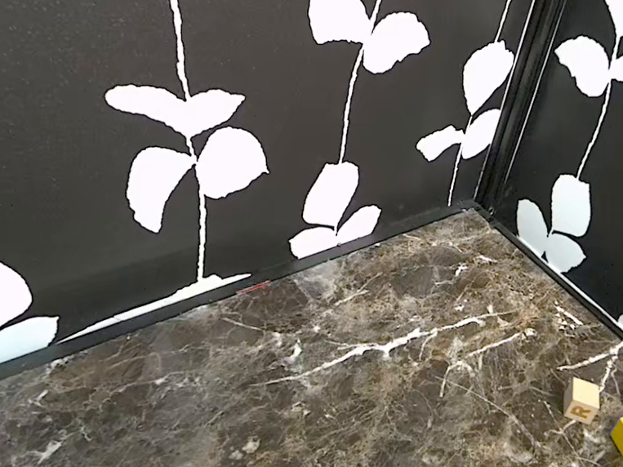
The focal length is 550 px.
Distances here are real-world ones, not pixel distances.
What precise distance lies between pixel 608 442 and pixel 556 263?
33.6 centimetres

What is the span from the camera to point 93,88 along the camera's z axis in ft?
1.671

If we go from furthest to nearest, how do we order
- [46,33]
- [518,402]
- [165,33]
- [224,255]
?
[224,255] → [518,402] → [165,33] → [46,33]

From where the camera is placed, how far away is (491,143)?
2.748ft

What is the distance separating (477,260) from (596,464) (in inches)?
11.98

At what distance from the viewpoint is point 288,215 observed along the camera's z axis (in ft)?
2.306

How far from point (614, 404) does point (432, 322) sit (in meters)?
0.231

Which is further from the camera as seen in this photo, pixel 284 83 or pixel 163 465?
pixel 284 83

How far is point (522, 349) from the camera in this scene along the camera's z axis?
0.628 meters

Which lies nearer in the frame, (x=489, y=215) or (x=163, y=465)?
(x=163, y=465)

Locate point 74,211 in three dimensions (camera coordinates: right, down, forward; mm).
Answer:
(-204, -19, 566)

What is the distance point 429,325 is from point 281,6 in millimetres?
367

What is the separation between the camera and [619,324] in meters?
0.738

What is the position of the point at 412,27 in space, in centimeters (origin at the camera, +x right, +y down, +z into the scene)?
(12.1, -22.6, 63.1)

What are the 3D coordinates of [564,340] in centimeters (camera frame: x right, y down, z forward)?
(32.0, 12.9, 64.3)

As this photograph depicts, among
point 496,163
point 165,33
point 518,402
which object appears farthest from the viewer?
point 496,163

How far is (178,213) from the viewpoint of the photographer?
0.622m

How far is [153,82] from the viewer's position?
52.9 centimetres

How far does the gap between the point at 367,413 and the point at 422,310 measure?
15.8 cm

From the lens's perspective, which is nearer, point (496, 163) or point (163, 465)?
point (163, 465)

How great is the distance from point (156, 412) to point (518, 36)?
0.619 metres

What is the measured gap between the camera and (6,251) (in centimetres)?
55.7

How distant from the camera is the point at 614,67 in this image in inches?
25.61
